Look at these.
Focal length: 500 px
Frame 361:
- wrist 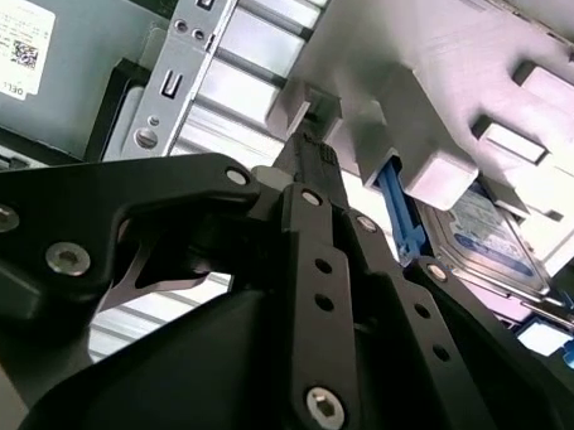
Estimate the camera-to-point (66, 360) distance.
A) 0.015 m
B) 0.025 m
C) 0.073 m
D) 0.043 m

C

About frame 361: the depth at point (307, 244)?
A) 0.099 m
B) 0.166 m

A

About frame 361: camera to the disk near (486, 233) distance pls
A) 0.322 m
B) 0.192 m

A

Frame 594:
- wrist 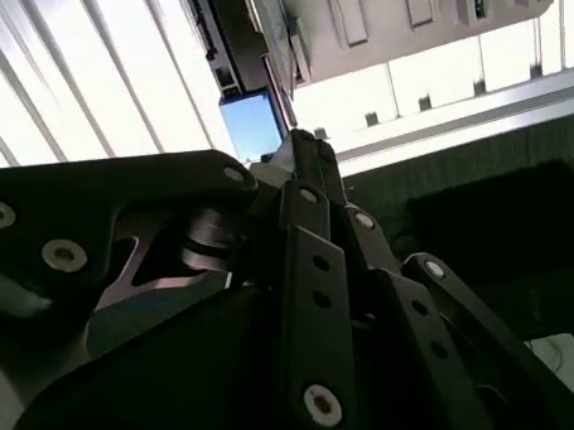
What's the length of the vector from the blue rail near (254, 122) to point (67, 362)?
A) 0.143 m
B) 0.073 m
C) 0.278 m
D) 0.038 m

A

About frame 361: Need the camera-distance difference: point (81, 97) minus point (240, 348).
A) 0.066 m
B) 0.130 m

B

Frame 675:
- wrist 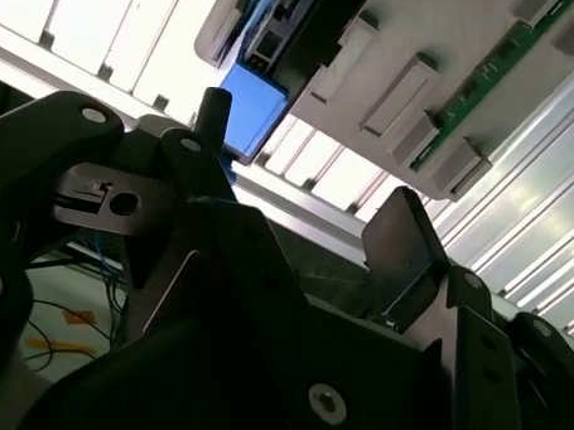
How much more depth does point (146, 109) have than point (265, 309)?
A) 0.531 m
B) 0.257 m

B

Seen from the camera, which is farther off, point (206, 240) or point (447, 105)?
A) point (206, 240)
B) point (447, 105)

B

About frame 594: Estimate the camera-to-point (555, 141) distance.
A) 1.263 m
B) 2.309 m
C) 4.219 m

A

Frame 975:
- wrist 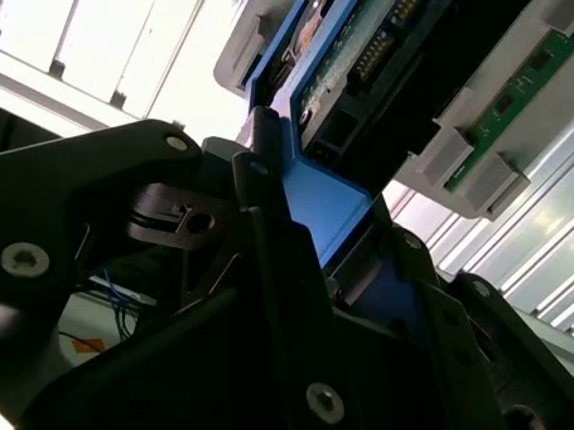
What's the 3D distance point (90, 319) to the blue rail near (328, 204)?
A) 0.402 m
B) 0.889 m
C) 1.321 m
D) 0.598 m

C

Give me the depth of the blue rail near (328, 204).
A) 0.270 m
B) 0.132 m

B

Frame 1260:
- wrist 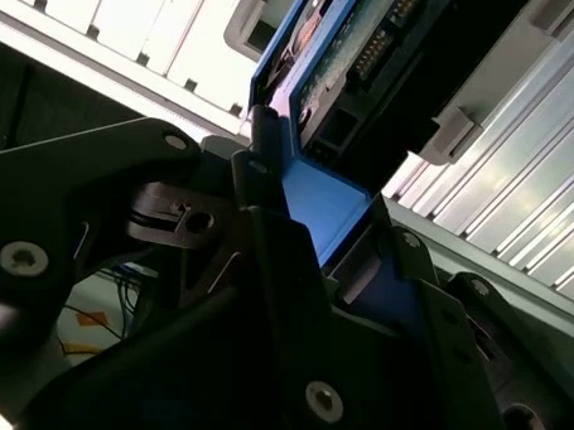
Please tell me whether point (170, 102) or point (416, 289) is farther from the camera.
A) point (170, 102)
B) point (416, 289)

A

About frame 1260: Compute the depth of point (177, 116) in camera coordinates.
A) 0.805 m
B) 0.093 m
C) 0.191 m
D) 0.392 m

D

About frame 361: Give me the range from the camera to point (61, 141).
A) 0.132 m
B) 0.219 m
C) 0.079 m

B

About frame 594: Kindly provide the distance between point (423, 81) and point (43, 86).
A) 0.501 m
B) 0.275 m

B

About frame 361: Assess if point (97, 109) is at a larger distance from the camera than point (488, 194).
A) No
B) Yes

A

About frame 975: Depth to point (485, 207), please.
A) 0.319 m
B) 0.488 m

A

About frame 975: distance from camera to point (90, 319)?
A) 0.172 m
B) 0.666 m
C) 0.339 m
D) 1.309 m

D

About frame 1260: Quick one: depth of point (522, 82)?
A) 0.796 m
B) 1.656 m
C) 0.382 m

C

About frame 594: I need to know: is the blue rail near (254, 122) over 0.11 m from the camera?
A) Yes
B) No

A

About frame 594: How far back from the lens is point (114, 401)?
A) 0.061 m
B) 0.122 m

A

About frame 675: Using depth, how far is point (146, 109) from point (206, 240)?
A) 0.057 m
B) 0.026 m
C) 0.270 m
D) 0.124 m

C

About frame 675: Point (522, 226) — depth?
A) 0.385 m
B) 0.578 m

A

